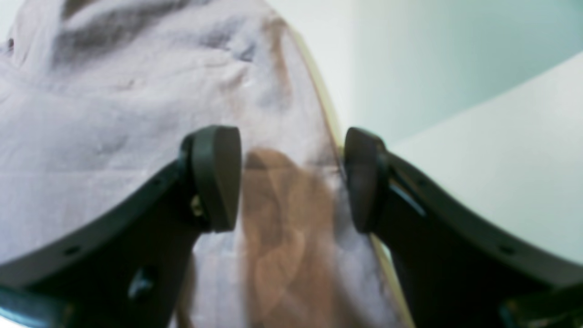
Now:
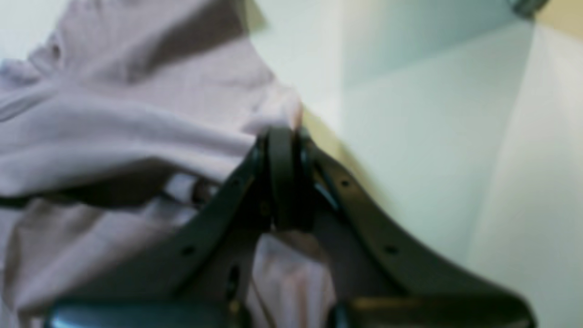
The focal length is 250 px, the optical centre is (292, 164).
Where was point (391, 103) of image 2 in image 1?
[469, 164]
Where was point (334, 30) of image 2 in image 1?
[361, 18]
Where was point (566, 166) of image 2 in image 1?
out of view
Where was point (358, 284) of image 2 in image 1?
on the gripper
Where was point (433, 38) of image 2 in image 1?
[555, 18]
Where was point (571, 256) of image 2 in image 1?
out of view
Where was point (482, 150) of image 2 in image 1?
out of view
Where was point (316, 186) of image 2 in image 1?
on the gripper
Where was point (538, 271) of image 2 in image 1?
out of view
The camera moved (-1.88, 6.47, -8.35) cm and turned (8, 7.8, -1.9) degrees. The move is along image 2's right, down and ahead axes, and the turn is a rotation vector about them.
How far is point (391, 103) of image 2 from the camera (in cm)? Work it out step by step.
Same point in image 1: (469, 164)
Lens distortion: small
Corrected for the turn = (469, 164) rotated by (-8, -7.8, 1.9) degrees = (423, 203)
Disparity in y = 203 − 103 = 100 px
Pixels from centre = 203 − 164 = 39 px
Depth = (focal length × move down − pixels from centre × move ahead) ÷ disparity = (250 × 6.47 − 39 × (-8.35)) ÷ 100 = (1617.5 − (-325.65)) ÷ 100 = 1943.15 ÷ 100 = 19.4 cm
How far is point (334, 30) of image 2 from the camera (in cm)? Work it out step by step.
Same point in image 1: (361, 18)
Lens distortion: small
Corrected for the turn = (361, 18) rotated by (-8, -7.8, 1.9) degrees = (326, 66)
Disparity in y = 66 − 30 = 36 px
Pixels from centre = 66 − 164 = -98 px
Depth = (focal length × move down − pixels from centre × move ahead) ÷ disparity = (250 × 6.47 − (-98) × (-8.35)) ÷ 36 = (1617.5 − 818.3) ÷ 36 = 799.2 ÷ 36 = 22.2 cm
